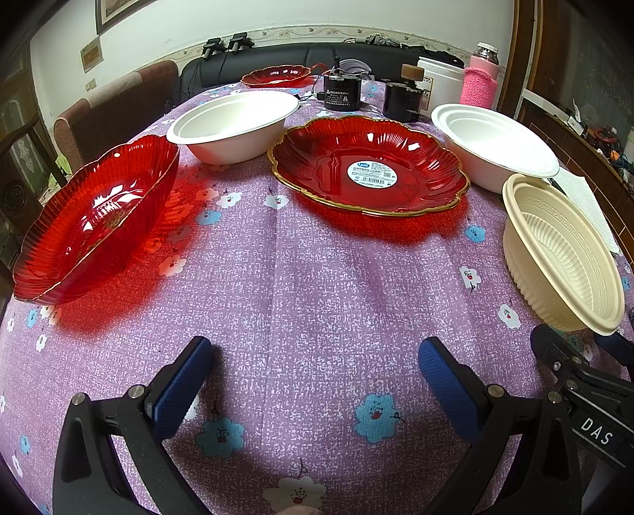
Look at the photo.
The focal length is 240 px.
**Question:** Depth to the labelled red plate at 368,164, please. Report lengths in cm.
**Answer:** around 20.6 cm

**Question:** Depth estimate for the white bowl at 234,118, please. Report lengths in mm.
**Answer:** around 230 mm

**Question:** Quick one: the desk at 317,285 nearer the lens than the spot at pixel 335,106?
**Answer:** yes

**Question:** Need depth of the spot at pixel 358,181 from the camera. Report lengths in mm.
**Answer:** around 190 mm

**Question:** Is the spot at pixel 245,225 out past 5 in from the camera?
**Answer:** yes

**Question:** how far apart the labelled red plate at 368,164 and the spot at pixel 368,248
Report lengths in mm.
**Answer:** around 102 mm

